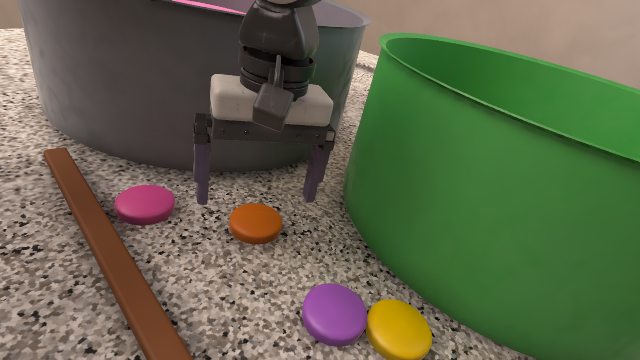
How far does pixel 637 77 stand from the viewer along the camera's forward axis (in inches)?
83.34

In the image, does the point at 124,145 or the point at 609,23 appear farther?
the point at 609,23

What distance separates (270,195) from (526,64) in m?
0.549

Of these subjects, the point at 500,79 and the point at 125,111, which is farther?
the point at 500,79

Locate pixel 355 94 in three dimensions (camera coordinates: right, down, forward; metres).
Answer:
(0.102, -0.245, 0.993)

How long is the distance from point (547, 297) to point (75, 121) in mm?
603

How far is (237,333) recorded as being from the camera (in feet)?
1.026

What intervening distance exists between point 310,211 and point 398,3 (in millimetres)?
2525

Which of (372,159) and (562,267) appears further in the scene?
(372,159)

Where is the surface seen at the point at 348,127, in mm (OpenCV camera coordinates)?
(64, -117, 775)

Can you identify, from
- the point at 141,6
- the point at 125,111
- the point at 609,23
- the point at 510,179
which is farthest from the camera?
the point at 609,23

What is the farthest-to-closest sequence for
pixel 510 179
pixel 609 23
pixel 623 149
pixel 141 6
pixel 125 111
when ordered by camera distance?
pixel 609 23 > pixel 623 149 > pixel 125 111 > pixel 141 6 > pixel 510 179

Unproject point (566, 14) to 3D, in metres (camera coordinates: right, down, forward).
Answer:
(1.527, -1.025, 2.149)

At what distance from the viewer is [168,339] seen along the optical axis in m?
0.277

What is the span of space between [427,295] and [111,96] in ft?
1.491

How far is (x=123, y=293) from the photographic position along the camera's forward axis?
0.303 meters

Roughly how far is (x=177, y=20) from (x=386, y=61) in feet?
0.801

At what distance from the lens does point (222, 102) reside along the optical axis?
0.979 feet

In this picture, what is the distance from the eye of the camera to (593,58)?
2.174 m

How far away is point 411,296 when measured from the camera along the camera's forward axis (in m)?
0.393

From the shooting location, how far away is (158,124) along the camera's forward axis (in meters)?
0.458

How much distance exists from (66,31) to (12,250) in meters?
0.260

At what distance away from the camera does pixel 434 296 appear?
37.8 cm
